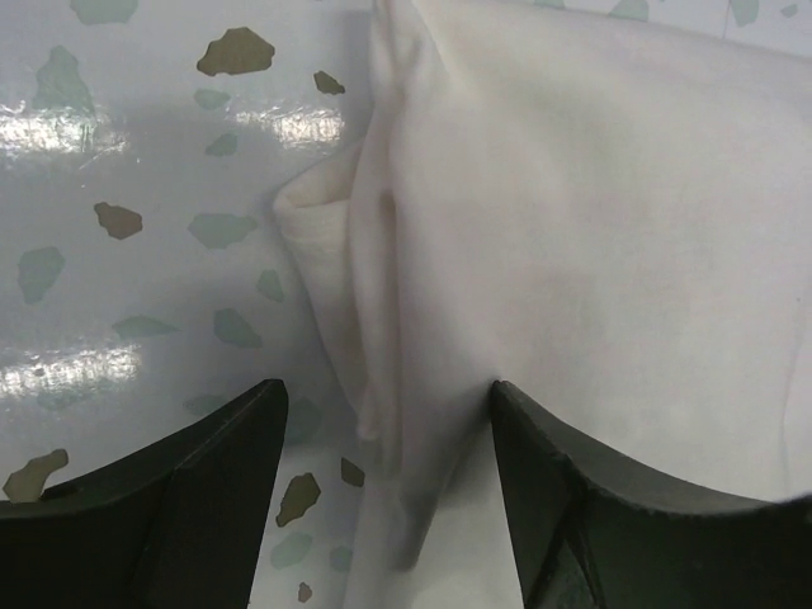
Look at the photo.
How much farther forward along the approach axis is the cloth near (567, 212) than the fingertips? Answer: 1.5 in
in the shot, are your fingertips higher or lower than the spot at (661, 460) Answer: Higher
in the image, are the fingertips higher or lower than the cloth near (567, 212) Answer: Lower
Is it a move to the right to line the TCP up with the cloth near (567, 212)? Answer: Yes
